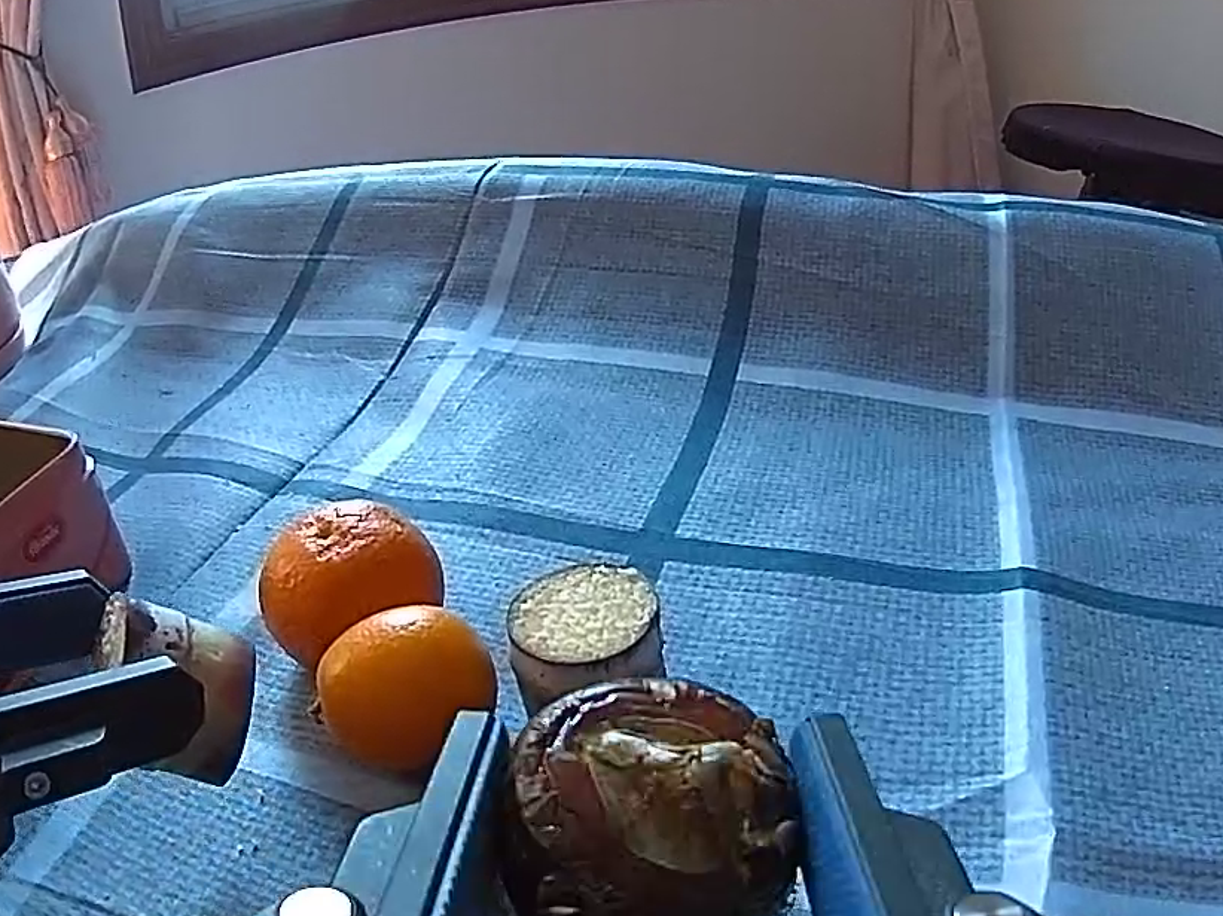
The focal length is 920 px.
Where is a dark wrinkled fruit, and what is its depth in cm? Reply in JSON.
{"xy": [652, 796], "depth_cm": 10.2}
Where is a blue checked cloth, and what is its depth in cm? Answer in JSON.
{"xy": [991, 481], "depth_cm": 28.3}
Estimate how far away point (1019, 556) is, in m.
0.245
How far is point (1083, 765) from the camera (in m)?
0.182
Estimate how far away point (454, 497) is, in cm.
28.8
